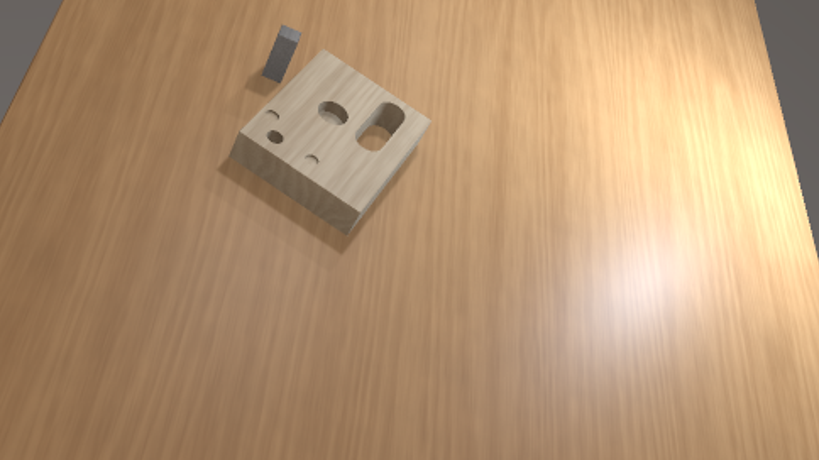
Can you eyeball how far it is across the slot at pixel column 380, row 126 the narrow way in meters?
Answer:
0.033
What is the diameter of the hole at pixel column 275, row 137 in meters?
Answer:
0.018
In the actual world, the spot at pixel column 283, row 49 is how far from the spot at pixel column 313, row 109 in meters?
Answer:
0.082
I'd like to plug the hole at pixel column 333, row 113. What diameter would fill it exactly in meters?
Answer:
0.035
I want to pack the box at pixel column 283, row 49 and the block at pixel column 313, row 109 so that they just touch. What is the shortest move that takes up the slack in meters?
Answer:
0.017
